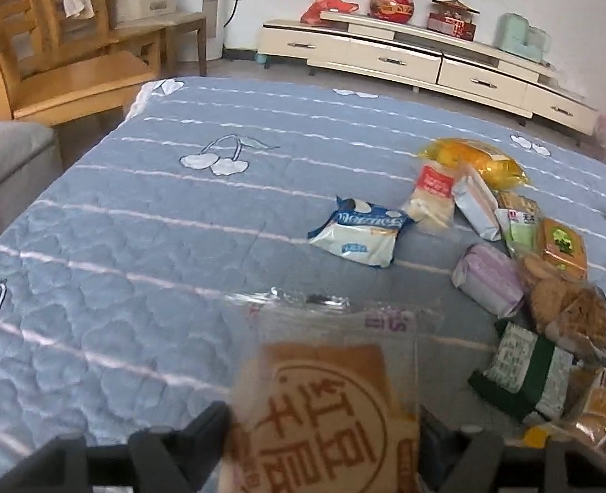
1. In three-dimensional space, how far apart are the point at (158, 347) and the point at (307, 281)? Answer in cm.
9.7
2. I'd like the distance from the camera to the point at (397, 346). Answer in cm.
12.5
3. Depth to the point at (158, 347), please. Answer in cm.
20.2
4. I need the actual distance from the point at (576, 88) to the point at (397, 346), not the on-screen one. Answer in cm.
305.1
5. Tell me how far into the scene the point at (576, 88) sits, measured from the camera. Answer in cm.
227.5
